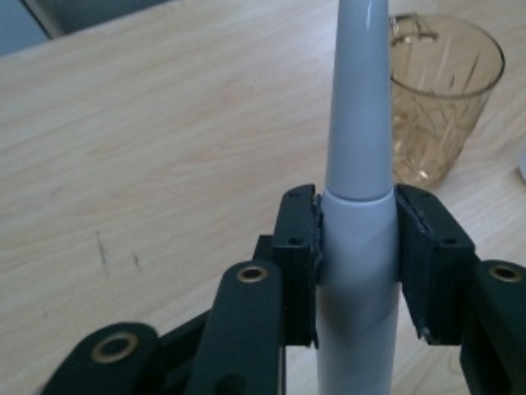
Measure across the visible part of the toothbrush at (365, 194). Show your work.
True span ≈ 1.7 cm
Edges: (323, 194), (392, 194)
Apparent span = 392 - 323 = 69 px
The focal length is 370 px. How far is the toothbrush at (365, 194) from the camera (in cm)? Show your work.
Depth = focal length × true span / apparent span = 370 × 1.7 / 69 = 9.1 cm
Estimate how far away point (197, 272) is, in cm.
25.5
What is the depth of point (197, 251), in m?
0.263
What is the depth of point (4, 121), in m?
0.334
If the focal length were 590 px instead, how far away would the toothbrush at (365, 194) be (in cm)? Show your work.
Depth = focal length × true span / apparent span = 590 × 1.7 / 69 = 14.5 cm
